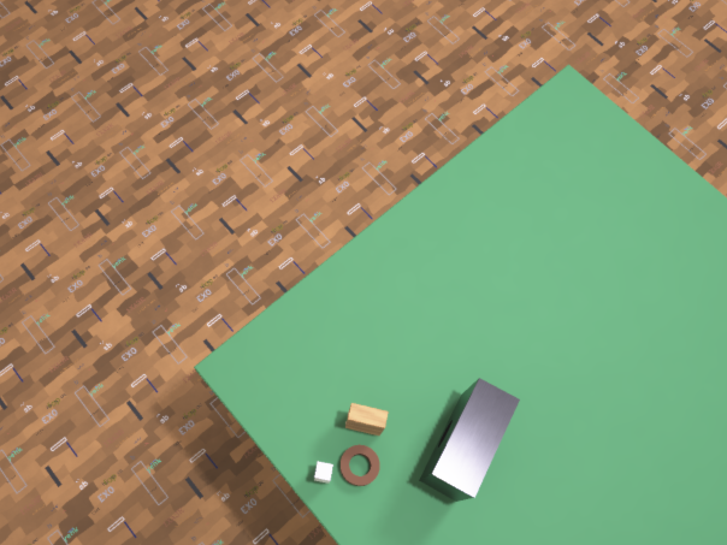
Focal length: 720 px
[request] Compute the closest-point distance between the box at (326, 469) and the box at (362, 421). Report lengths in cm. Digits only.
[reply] 6.2
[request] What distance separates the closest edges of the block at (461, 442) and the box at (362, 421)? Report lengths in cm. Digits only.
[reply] 8.0
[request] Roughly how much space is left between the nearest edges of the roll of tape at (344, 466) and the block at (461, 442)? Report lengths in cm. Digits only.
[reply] 6.1
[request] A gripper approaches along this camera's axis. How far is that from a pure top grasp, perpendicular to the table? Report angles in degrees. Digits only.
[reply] 21
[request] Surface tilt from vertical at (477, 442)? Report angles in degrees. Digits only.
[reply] 90
